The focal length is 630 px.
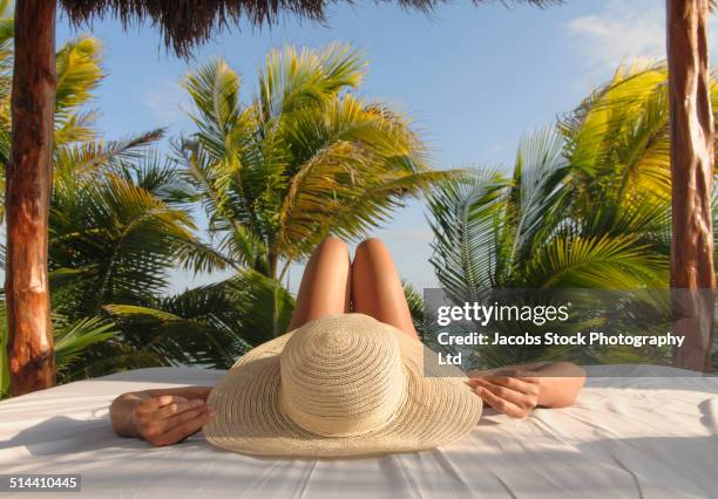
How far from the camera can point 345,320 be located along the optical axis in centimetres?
156

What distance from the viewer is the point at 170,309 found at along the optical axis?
18.0 ft

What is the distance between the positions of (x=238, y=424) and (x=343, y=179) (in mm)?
4635

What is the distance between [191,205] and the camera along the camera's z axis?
6.05 metres

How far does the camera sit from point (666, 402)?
6.04 ft

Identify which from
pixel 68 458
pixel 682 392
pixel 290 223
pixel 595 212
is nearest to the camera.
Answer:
pixel 68 458

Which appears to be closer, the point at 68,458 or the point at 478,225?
the point at 68,458

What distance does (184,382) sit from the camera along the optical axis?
2.38 m

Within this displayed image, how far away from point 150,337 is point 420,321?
7.47 ft

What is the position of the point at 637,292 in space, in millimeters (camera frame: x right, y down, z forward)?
(1911, 294, 4344)

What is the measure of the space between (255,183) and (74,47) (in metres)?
3.56

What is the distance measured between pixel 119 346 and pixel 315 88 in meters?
3.06

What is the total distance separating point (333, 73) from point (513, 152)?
93.9 inches

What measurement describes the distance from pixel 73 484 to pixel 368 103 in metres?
6.67

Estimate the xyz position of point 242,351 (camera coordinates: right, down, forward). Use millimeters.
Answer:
(-954, 839, 5180)

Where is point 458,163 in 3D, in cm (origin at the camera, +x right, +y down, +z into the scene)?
(81, -71, 519)

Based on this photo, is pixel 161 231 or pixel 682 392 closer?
pixel 682 392

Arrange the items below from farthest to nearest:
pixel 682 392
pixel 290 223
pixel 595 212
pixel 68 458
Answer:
1. pixel 290 223
2. pixel 595 212
3. pixel 682 392
4. pixel 68 458

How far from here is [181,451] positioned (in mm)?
1438

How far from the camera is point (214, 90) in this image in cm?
610

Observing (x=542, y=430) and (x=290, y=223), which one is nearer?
(x=542, y=430)

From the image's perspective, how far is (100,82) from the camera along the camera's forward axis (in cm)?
780

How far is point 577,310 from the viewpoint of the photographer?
177 inches
